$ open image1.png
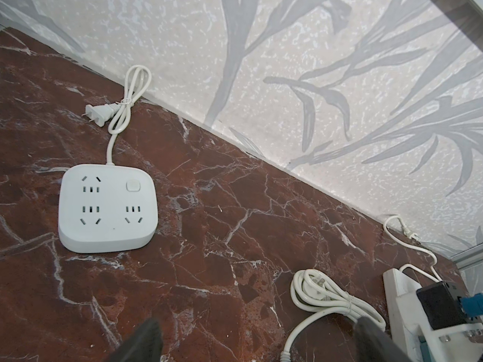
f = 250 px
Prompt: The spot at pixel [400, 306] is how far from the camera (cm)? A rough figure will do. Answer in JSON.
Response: {"answer_cm": 43}

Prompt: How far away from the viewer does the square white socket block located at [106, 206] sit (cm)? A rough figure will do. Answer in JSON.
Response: {"answer_cm": 30}

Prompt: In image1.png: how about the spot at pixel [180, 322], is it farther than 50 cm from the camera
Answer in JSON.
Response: {"answer": false}

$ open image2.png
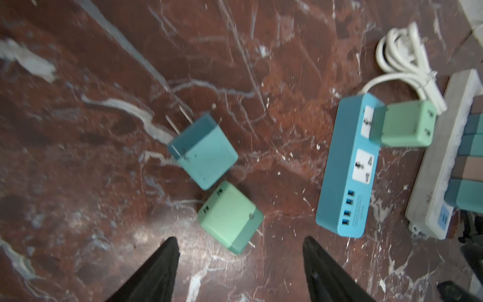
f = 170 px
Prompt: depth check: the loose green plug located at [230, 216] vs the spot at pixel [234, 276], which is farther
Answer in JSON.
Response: {"answer": "spot at pixel [234, 276]"}

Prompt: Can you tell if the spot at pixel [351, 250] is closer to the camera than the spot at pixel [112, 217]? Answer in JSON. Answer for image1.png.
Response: {"answer": false}

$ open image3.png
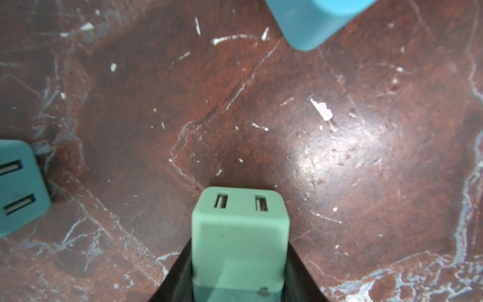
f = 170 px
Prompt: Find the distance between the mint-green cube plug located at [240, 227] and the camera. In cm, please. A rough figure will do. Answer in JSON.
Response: {"answer_cm": 7}

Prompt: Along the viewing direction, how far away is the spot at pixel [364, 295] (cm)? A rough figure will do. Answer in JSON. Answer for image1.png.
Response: {"answer_cm": 44}

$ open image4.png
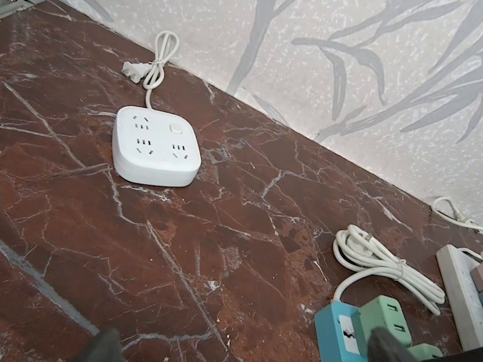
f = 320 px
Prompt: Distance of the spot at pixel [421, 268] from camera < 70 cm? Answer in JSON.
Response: {"answer": true}

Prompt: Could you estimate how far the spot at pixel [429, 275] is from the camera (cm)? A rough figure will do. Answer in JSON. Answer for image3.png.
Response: {"answer_cm": 10}

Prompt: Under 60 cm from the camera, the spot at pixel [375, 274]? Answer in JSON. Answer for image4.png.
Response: {"answer": true}

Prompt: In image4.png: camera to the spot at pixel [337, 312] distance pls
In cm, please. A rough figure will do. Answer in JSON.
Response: {"answer_cm": 34}

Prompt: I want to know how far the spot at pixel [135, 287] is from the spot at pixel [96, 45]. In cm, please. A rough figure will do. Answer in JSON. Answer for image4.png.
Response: {"answer_cm": 38}

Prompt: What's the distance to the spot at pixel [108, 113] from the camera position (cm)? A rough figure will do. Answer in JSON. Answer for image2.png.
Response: {"answer_cm": 13}

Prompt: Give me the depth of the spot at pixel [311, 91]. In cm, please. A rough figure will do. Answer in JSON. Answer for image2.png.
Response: {"answer_cm": 21}

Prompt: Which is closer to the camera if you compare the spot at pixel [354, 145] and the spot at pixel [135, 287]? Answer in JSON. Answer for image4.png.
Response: {"answer": "spot at pixel [135, 287]"}

